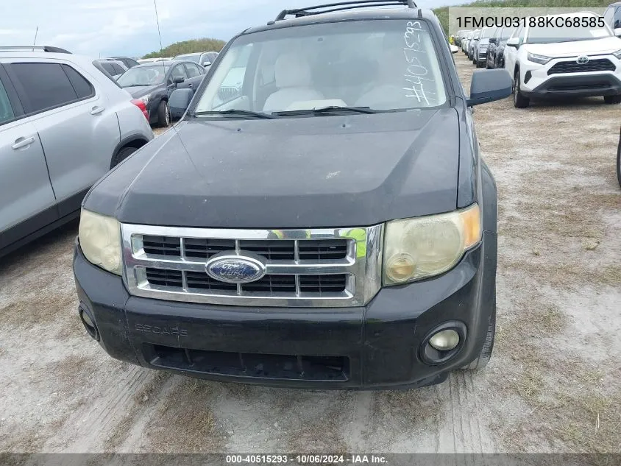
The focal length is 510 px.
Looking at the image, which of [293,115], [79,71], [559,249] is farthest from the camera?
[79,71]

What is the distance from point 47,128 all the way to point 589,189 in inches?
200

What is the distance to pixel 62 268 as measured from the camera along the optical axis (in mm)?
4202

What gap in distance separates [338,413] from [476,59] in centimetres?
2181

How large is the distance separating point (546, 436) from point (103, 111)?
4.54 m

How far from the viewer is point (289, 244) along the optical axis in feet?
6.04

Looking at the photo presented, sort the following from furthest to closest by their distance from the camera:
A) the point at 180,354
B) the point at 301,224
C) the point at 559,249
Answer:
the point at 559,249 → the point at 180,354 → the point at 301,224

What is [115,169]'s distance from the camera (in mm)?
2515

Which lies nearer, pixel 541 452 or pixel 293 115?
pixel 541 452

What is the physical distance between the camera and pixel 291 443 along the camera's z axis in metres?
2.23

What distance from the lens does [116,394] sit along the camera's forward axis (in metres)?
2.61

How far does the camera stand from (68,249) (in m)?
4.57

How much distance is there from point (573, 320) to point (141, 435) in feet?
7.92

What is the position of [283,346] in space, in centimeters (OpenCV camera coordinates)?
(-10, 42, 190)

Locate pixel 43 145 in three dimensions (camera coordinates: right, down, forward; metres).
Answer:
(-2.16, -0.71, 4.13)

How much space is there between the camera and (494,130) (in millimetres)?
8440

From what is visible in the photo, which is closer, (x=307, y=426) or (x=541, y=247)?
(x=307, y=426)

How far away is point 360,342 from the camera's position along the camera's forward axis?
185 cm

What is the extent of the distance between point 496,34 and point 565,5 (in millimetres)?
20417

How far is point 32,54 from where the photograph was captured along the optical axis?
4.44 metres

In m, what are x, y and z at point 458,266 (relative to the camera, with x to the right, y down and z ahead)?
(0.55, 0.13, 1.91)

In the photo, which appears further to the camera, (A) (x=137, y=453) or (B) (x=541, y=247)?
(B) (x=541, y=247)

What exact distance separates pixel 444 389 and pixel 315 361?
848mm
